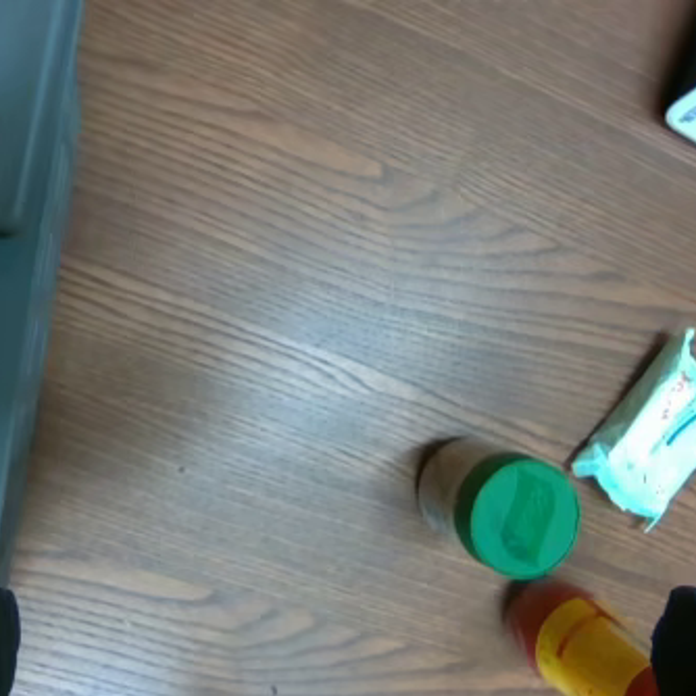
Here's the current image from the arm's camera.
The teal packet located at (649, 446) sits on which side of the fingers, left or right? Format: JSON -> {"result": "right"}
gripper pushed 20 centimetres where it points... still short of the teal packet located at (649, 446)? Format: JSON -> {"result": true}
